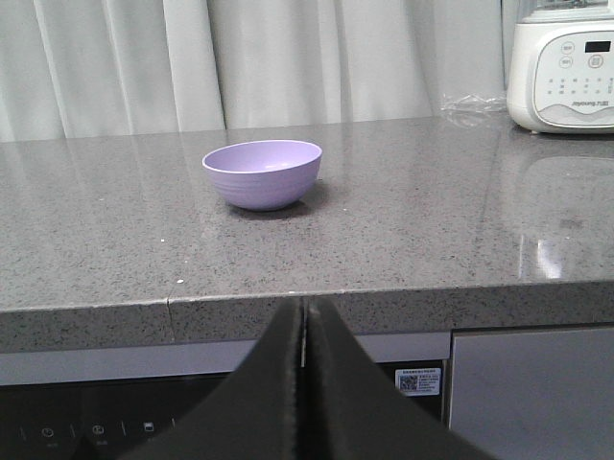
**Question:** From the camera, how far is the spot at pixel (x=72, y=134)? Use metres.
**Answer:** The spot at pixel (x=72, y=134) sits about 0.965 m away.

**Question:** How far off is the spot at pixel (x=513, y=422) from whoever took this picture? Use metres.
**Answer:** Looks like 0.431 m.

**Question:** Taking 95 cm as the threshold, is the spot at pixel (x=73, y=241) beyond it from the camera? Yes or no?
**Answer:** no

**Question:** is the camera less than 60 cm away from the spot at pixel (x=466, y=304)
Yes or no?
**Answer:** yes

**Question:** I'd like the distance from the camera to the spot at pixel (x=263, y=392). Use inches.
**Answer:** The spot at pixel (x=263, y=392) sits about 3.0 in away.

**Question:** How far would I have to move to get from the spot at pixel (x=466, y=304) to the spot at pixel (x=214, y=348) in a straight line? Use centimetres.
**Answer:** Approximately 20.5 cm.

